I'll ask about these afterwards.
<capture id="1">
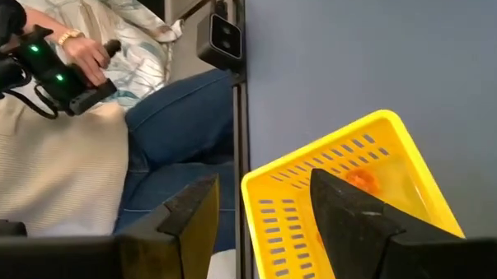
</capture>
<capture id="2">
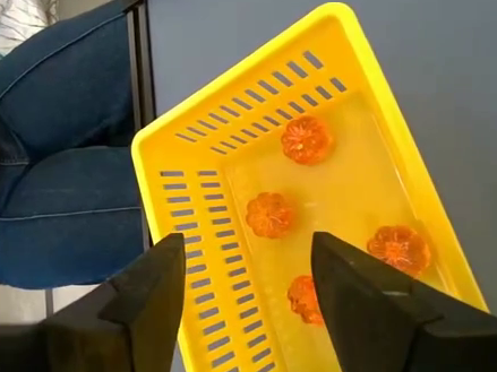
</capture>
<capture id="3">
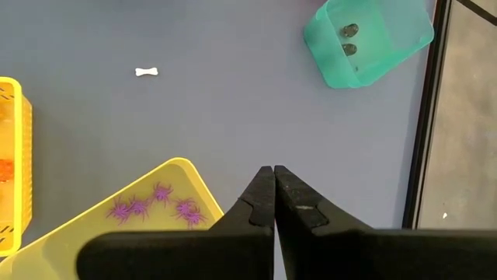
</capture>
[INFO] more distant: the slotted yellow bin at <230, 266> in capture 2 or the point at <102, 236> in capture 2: The point at <102, 236> in capture 2.
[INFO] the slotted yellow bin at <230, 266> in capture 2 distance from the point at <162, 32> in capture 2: 6.6 inches.
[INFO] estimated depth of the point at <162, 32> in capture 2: 9.9 inches.
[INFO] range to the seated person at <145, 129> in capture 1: 24.5 inches.
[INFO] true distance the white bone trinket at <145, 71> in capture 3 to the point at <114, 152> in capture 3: 4.1 inches.
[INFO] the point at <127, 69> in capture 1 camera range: 68.6 inches.
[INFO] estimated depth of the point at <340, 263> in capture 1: 3.5 inches.
